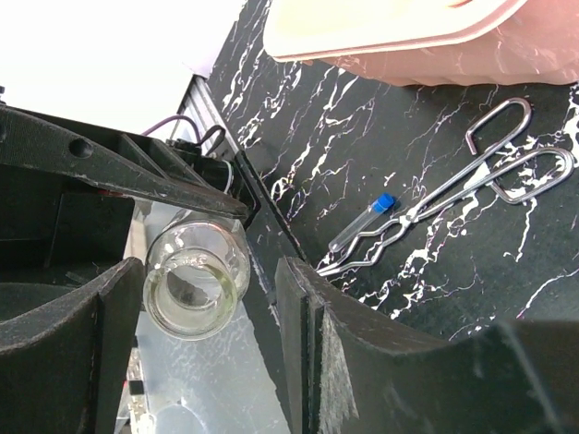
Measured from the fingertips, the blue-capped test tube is 10.7 inches away.
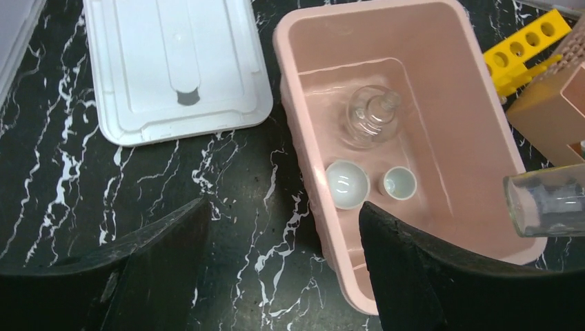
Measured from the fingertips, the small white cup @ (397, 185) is 11.3 inches away.
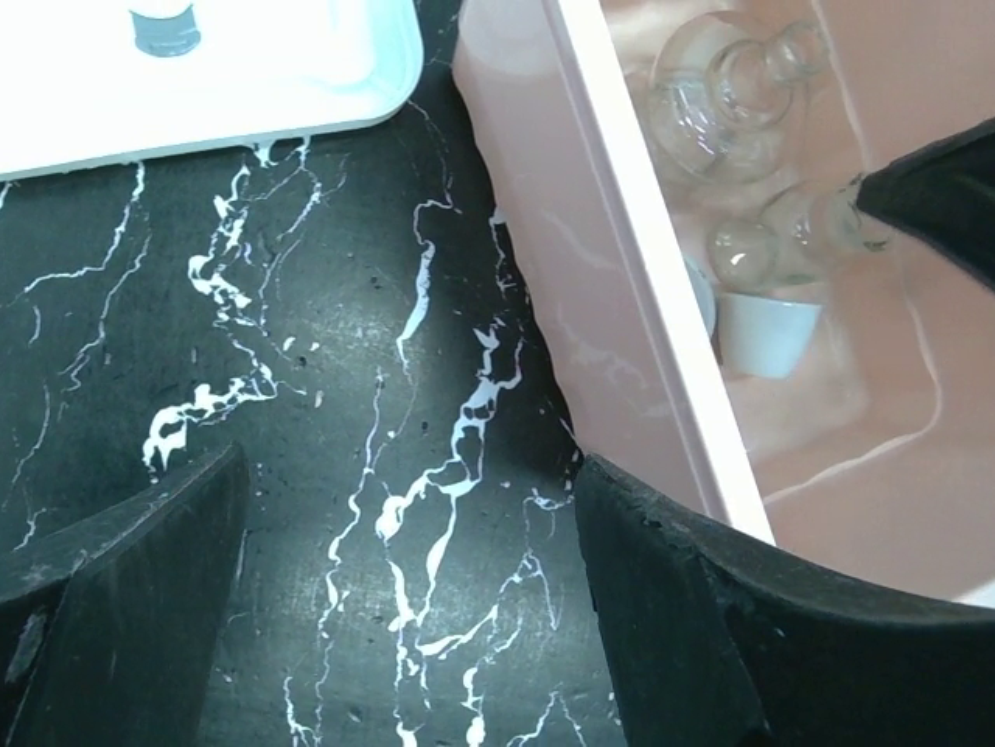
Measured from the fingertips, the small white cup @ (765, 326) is 9.3 inches away.
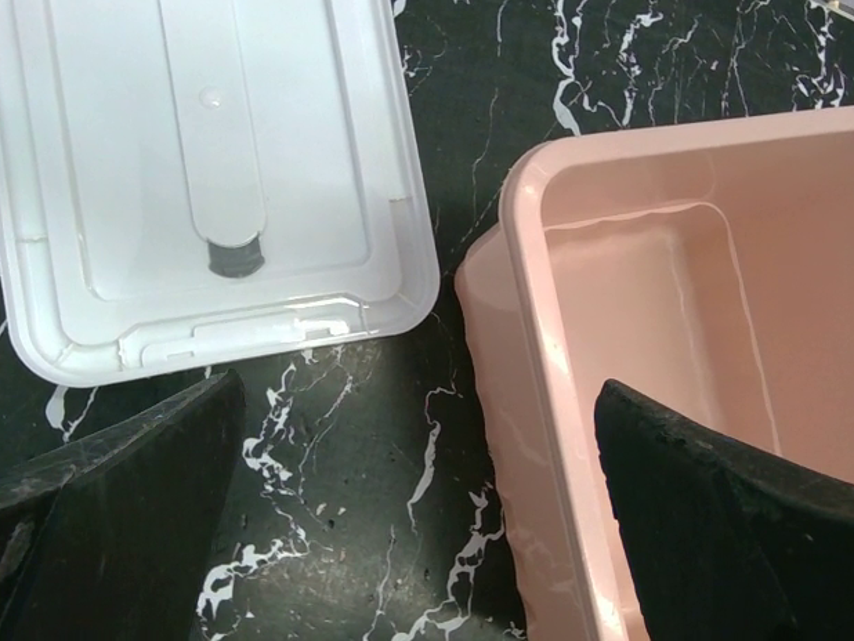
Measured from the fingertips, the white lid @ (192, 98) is 10.2 inches away.
